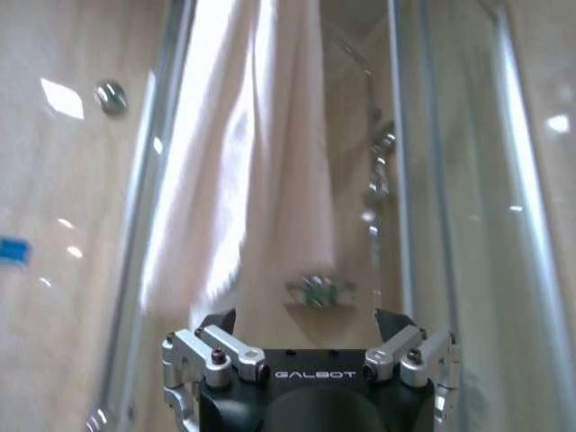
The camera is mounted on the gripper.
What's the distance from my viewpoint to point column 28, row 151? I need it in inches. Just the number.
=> 31.7
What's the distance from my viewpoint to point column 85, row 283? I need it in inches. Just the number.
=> 31.8
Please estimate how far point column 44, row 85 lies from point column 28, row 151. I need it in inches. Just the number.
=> 5.8
